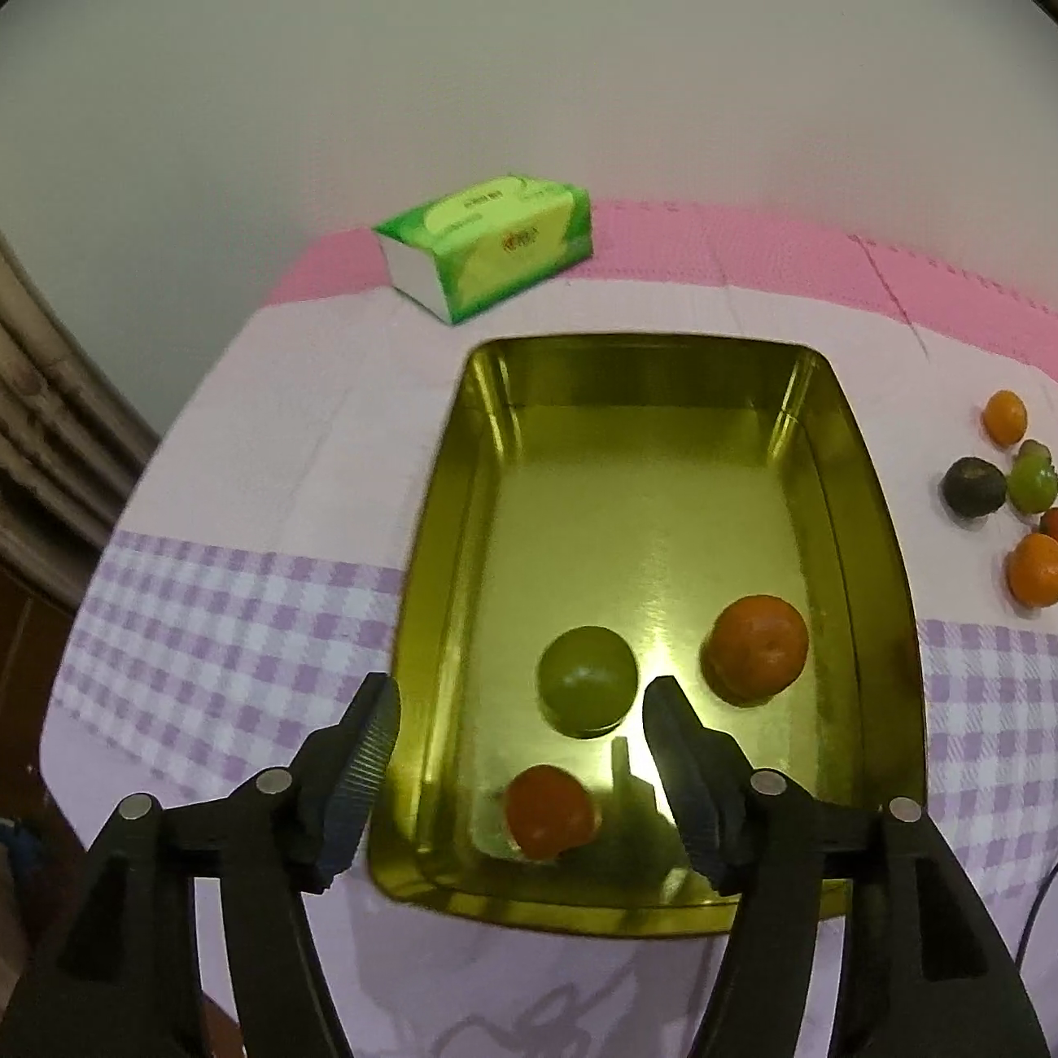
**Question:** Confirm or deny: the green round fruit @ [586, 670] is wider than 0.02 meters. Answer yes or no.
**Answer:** yes

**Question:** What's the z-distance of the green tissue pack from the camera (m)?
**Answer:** 0.274

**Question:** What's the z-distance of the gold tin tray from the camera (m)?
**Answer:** 0.228

